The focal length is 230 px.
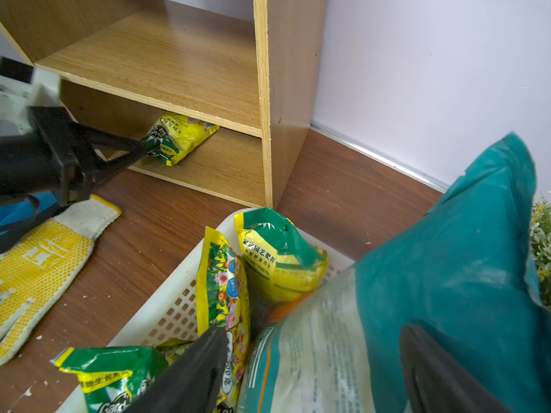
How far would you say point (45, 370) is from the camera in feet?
0.999

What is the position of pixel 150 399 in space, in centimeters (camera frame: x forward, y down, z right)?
(6.6, 4.8, -3.3)

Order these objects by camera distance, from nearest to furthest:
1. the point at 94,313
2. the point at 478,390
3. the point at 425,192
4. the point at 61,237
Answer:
the point at 478,390, the point at 94,313, the point at 61,237, the point at 425,192

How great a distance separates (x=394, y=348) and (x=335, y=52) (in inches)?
19.38

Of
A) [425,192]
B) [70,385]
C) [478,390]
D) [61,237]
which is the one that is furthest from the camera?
[425,192]

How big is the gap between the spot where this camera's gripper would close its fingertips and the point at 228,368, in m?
0.128

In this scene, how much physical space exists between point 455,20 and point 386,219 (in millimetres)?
314

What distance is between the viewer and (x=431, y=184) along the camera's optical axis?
19.24 inches

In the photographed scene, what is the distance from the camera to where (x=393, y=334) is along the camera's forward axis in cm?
9.8

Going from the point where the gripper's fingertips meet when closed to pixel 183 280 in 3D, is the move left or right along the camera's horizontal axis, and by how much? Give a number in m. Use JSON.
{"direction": "left", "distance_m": 0.108}

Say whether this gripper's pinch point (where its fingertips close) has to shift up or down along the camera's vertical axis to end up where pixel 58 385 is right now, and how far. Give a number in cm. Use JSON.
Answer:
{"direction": "down", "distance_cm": 14.2}

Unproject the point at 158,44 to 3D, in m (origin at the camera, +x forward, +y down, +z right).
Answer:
(0.396, -0.243, -0.184)

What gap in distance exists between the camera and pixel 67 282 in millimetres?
356

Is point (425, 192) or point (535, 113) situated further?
point (425, 192)

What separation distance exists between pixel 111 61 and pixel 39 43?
74 mm

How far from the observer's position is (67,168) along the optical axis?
0.276 m

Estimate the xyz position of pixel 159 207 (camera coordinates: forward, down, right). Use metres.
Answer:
(0.435, 0.002, -0.202)

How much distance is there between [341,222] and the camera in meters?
0.436

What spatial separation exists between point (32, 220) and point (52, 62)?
0.217 m

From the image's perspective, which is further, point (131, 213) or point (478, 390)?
point (131, 213)

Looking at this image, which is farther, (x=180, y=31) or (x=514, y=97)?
(x=180, y=31)

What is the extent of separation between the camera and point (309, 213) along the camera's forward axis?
0.442m

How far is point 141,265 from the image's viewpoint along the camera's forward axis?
376 millimetres

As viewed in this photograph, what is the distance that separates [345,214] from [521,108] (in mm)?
322

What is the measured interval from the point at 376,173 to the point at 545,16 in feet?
1.047

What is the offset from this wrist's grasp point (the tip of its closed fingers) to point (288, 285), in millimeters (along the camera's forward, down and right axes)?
(172, 34, 6)

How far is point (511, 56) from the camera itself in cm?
30.4
